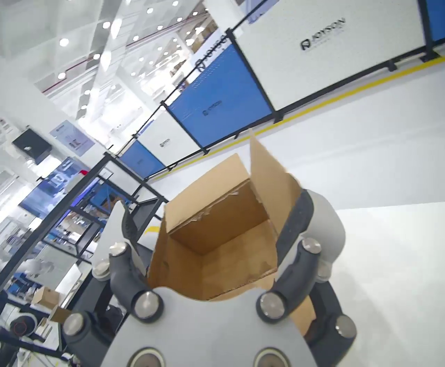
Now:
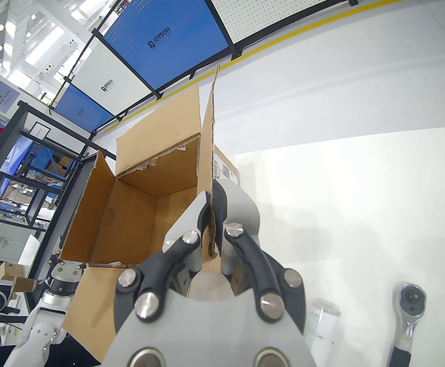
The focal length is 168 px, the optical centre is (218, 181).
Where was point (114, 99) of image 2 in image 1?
[168, 153]
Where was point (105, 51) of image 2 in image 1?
[167, 117]
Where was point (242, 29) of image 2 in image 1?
[285, 98]
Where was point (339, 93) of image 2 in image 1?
[393, 153]
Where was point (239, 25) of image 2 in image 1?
[282, 96]
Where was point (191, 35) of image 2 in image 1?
[239, 105]
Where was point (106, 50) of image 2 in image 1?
[168, 116]
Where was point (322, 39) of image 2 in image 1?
[365, 103]
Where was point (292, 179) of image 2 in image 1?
[374, 251]
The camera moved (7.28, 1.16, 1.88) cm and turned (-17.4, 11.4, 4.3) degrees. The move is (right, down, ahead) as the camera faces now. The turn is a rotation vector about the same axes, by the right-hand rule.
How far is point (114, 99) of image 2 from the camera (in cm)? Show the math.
Match in image 1: (168, 153)
Lens distortion: too large to triangulate
Estimated depth ~ 280.4 cm
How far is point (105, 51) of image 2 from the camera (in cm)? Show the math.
Match in image 1: (167, 117)
Lens distortion: too large to triangulate
Estimated depth ~ 208.0 cm
